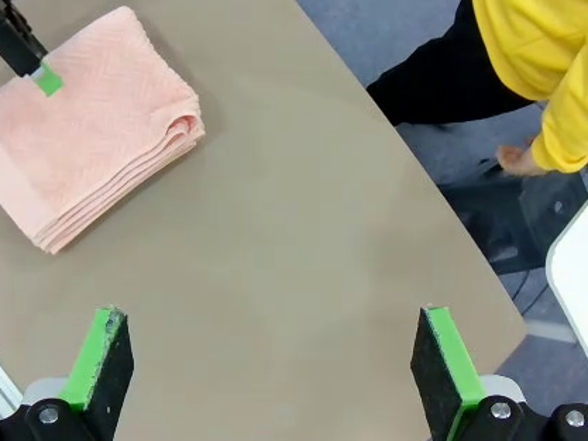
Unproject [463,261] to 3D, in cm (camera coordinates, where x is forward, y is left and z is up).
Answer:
(69.9, -24.0, -6.0)

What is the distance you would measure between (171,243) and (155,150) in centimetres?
11.9

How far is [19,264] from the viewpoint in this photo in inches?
22.05

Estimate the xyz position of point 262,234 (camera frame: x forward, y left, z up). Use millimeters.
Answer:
(633, 38, -18)

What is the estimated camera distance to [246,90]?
2.094ft

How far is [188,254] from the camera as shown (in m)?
0.610

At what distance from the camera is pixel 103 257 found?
1.922 feet

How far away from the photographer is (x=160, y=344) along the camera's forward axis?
596 mm

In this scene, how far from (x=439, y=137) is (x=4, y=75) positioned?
1.421 m

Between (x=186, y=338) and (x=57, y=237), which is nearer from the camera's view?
(x=57, y=237)

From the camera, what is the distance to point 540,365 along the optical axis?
5.830 ft

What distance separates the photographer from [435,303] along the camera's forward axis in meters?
0.684

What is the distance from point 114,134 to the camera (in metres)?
0.542

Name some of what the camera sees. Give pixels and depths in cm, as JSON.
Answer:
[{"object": "table", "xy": [337, 262], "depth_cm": 65.4}, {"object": "towel", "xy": [76, 128], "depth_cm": 53.2}]

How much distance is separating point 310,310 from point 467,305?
0.762 feet

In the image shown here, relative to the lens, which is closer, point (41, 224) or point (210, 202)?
point (41, 224)

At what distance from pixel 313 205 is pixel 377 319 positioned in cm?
17.3

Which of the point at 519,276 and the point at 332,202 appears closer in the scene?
the point at 332,202
